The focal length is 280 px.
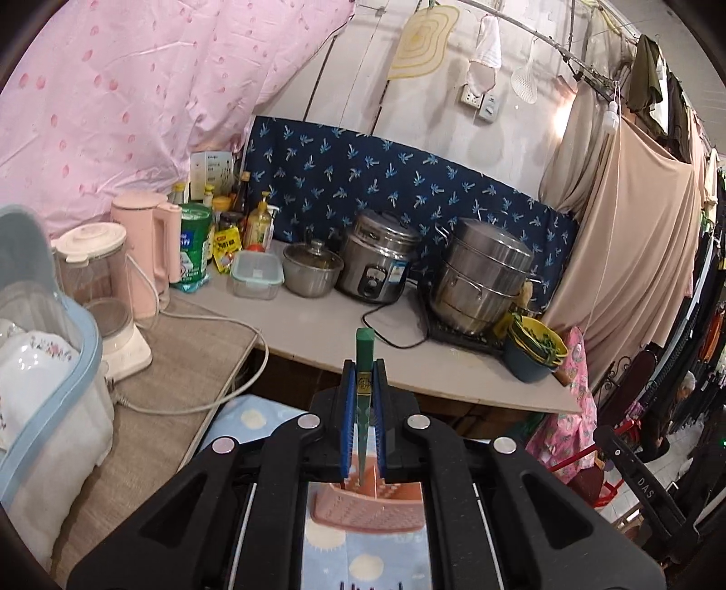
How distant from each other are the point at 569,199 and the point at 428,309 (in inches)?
33.09

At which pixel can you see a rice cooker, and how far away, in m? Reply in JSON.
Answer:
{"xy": [379, 263], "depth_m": 0.821}

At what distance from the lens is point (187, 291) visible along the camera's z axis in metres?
0.621

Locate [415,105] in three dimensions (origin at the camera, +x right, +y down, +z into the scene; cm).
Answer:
(20.9, -76.9, 93.2)

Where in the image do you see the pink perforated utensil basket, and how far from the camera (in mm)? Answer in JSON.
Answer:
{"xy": [370, 515], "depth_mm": 281}

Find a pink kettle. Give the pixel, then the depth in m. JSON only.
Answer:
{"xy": [145, 254], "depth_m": 0.408}

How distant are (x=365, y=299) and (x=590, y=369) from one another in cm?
124.1

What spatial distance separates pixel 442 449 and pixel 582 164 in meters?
1.346

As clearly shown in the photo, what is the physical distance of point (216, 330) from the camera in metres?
0.525

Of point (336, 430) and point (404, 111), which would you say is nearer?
point (336, 430)

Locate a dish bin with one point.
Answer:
(41, 386)

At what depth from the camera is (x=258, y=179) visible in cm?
100.1

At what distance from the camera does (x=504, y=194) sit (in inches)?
37.91

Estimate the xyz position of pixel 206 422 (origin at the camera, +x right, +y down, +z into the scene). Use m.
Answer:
(-0.239, 0.194, 0.342)

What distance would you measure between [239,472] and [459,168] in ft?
3.580

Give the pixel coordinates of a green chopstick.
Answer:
(364, 363)

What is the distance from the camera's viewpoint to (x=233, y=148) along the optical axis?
0.905 meters

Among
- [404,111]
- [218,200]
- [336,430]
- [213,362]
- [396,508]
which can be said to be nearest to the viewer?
[336,430]

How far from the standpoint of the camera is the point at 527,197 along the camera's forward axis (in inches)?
37.68

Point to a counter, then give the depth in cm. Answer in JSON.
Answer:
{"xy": [436, 359], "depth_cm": 74.6}

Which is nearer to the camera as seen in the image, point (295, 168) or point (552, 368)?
point (552, 368)

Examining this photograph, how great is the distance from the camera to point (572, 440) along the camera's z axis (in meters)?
0.750

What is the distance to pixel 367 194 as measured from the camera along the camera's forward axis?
1005 millimetres
